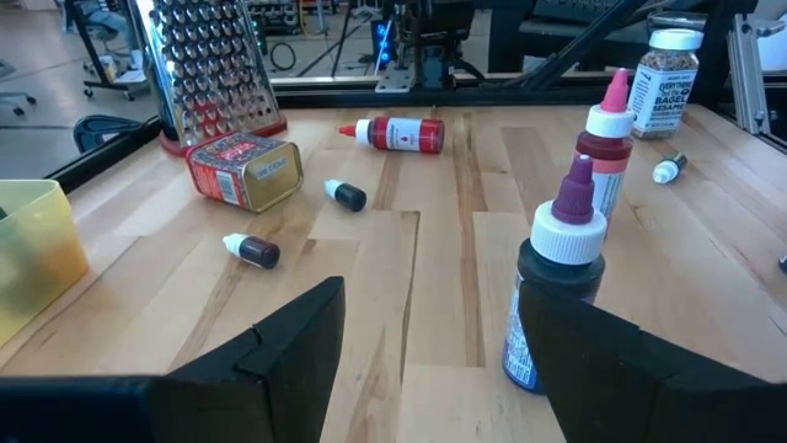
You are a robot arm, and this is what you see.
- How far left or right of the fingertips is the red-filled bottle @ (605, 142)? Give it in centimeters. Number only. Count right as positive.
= 12.4
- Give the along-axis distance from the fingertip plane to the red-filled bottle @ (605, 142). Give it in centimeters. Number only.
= 16.3
